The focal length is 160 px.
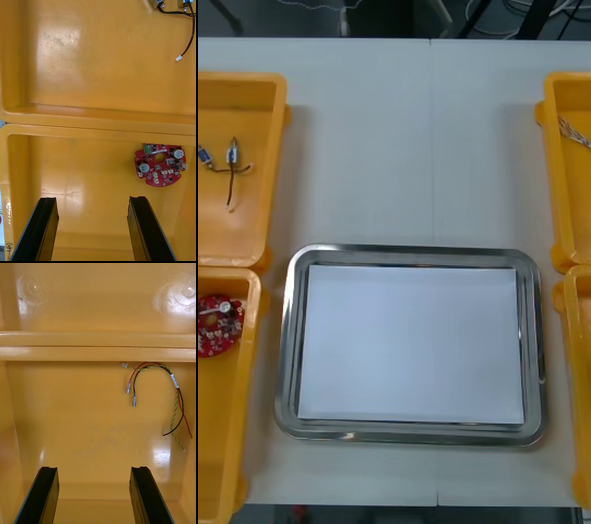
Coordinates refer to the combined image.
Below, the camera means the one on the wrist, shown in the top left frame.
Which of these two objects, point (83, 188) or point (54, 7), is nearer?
point (54, 7)

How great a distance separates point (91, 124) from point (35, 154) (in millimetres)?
140

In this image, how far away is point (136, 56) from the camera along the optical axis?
0.254 m

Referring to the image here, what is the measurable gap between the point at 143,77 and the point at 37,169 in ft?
0.814

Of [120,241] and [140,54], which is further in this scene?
[120,241]

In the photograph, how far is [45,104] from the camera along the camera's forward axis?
10.67 inches

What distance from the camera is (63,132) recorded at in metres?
0.217

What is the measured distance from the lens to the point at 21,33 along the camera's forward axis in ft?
0.796

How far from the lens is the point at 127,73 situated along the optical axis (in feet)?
0.853

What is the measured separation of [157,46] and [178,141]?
0.498ft

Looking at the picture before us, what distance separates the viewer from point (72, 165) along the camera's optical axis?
29.7 centimetres

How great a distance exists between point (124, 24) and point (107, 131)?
16.7cm

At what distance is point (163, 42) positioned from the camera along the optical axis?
0.249 meters

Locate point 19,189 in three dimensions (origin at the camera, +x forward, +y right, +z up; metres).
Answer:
(0.267, -0.126, -0.106)

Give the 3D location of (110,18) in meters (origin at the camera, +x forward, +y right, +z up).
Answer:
(0.241, 0.025, 0.165)

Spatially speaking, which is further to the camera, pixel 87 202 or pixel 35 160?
pixel 87 202

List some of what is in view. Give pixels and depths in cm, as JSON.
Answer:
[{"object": "circuit board", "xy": [159, 164], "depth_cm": 28.7}]

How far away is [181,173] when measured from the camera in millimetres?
303
